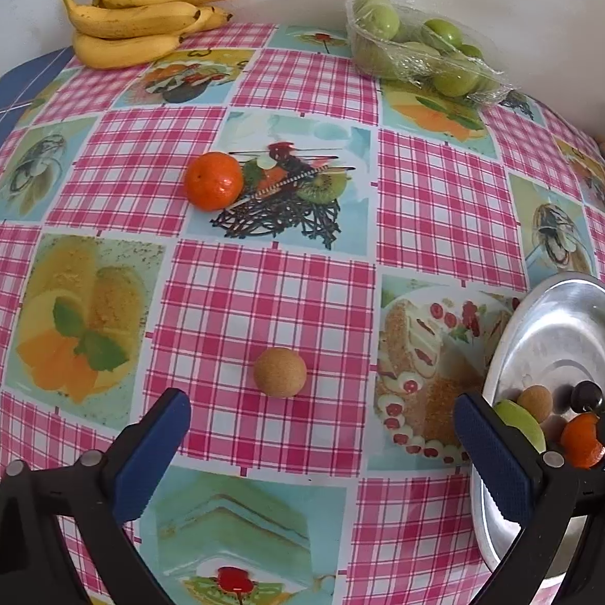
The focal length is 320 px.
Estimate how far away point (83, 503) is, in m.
0.044
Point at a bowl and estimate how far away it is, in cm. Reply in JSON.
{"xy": [572, 306], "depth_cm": 19.0}
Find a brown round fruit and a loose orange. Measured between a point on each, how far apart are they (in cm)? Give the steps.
Brown round fruit: pixel (279, 372), depth ≈ 14.4 cm
Loose orange: pixel (213, 180), depth ≈ 16.7 cm
Gap in the image plane ≈ 11.1 cm
Depth gap = 16.7 - 14.4 = 2.3 cm
Straight-line distance = sqrt(gap in the image plane^2 + depth gap^2) = sqrt(11.1^2 + 2.3^2) = 11.3 cm
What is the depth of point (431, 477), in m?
0.155
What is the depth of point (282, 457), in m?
0.151
